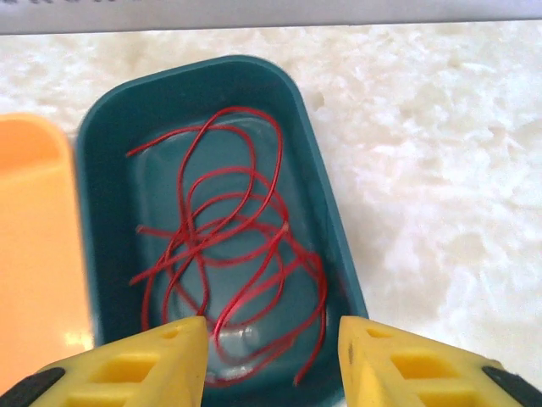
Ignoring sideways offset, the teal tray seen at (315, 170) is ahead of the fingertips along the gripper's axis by 14.2 centimeters.
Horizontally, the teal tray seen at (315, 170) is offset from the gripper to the right.
